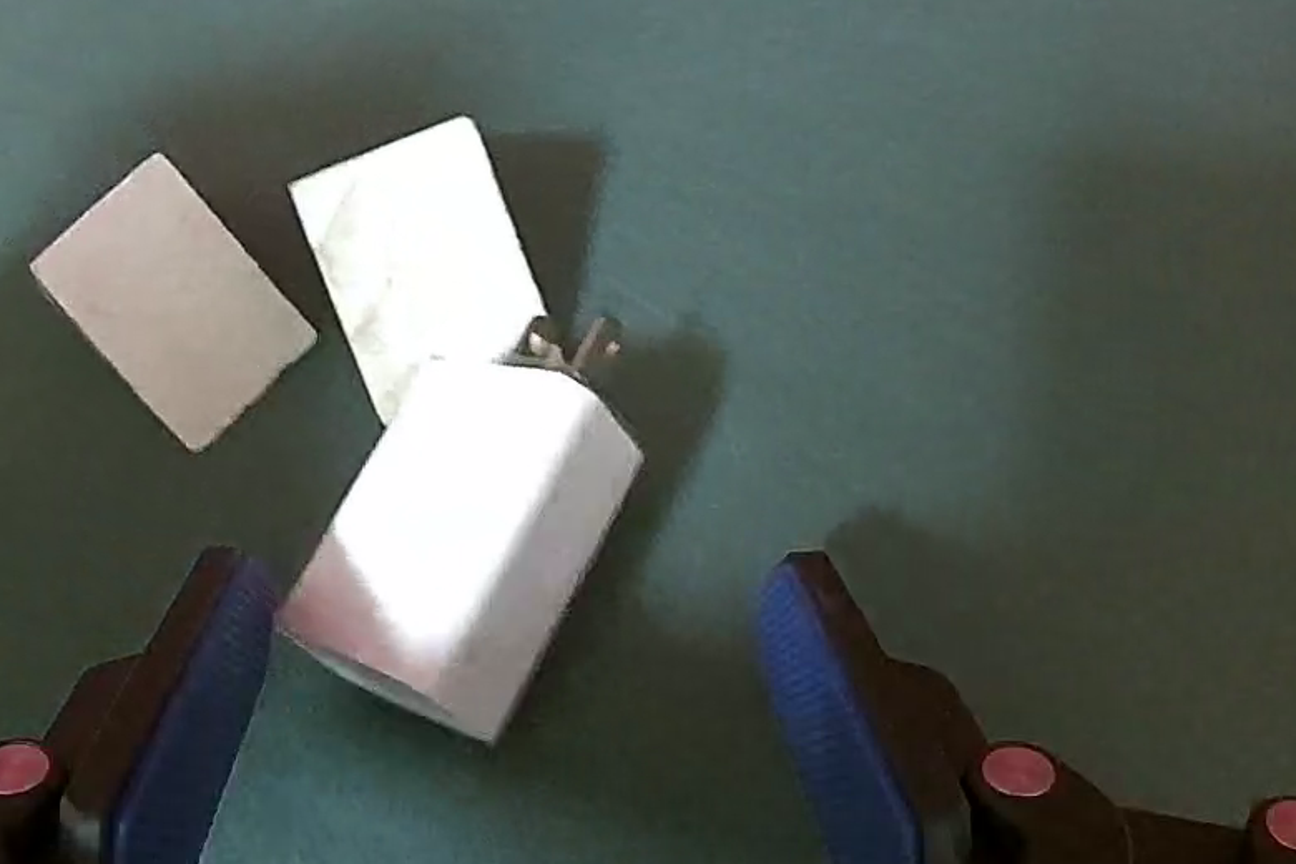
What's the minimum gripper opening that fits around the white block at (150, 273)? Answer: 2.8cm
